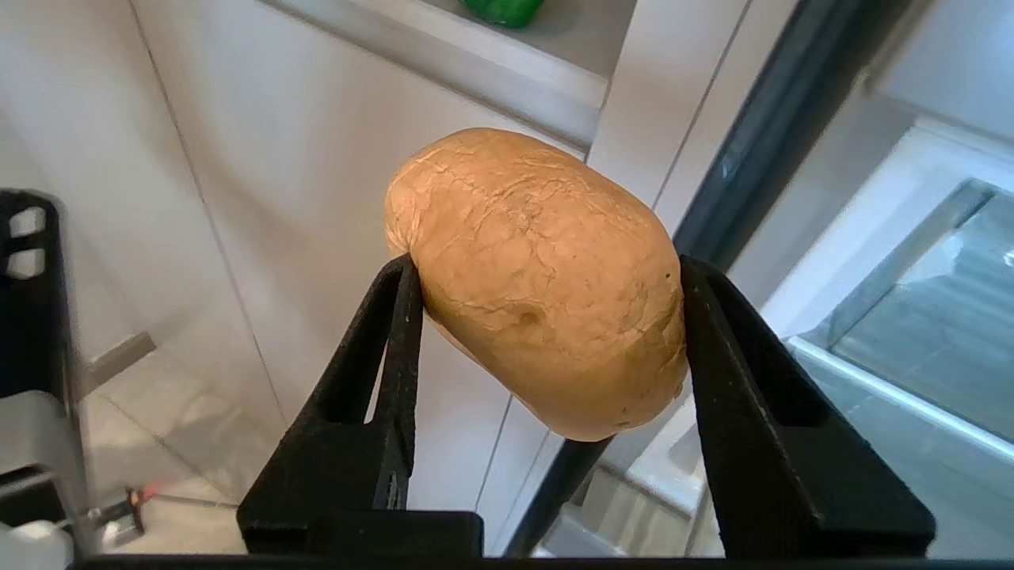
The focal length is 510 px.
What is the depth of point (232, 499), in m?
1.098
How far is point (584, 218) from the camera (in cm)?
10.5
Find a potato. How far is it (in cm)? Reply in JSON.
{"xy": [540, 248], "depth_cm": 10.2}
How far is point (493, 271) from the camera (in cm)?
10.4
